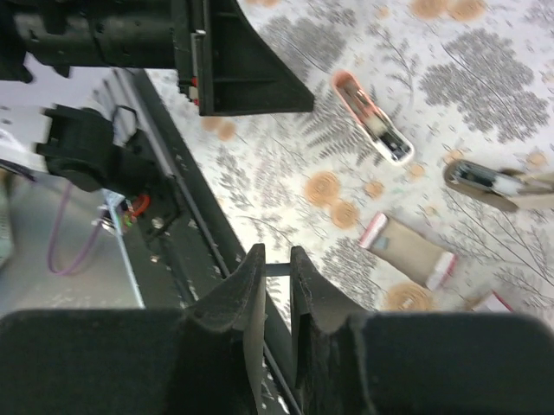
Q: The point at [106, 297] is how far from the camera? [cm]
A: ~48.3 centimetres
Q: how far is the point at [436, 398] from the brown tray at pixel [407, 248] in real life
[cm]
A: ~29.4 centimetres
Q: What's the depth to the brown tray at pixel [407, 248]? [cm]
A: ~30.4 centimetres
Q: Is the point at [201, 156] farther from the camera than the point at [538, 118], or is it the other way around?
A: The point at [201, 156]
